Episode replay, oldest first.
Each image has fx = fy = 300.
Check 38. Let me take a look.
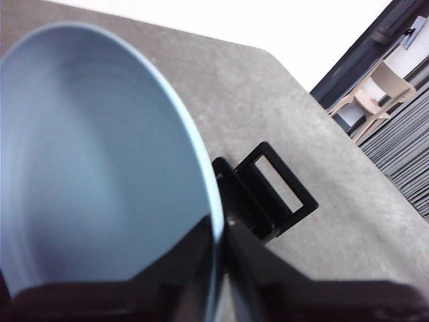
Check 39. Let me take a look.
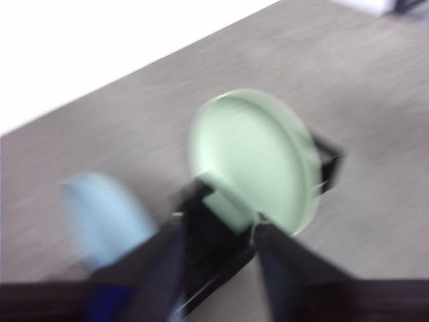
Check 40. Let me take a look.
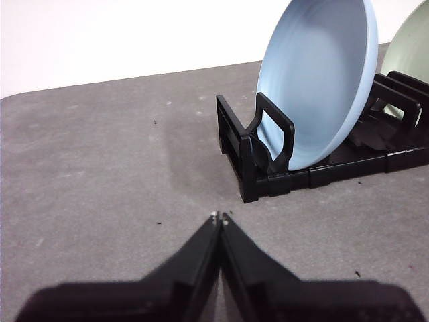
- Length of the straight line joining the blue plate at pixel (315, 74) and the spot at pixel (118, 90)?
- 463 mm.
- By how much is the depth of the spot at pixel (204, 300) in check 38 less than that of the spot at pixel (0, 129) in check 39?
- 508 mm.
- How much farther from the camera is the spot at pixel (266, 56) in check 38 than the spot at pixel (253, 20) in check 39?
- 144 mm.
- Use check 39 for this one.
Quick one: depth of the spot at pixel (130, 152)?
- 568 mm.
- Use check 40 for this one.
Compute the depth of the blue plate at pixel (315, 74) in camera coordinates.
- 341 mm.
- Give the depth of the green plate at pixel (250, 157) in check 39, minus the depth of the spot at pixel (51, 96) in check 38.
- 218 mm.
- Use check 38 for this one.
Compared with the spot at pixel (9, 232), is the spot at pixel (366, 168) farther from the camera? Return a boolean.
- True
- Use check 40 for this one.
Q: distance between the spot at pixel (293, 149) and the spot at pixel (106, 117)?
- 359 mm.
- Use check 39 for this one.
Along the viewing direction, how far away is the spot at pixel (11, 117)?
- 623 mm.
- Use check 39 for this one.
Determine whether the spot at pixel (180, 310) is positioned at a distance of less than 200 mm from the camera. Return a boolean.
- False
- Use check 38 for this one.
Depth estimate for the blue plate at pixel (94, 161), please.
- 189 mm.
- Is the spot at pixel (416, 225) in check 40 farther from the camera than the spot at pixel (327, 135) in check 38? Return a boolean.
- False
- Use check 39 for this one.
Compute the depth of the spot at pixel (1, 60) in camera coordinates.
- 555 mm.
